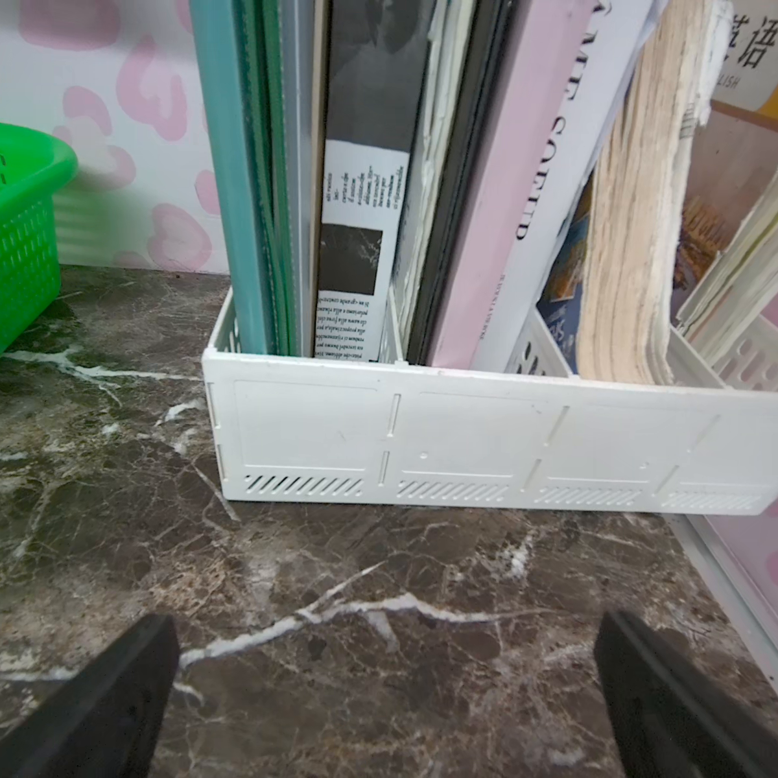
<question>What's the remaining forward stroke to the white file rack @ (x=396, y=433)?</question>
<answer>4.6 in ahead.</answer>
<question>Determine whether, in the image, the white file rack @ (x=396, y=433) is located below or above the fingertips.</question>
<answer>In the image, the white file rack @ (x=396, y=433) is above the fingertips.</answer>
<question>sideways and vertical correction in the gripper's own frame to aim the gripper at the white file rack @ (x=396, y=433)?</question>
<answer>It's 0.2 in to the right and 0.9 in down.</answer>
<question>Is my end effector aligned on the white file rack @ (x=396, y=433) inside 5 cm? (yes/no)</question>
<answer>yes</answer>
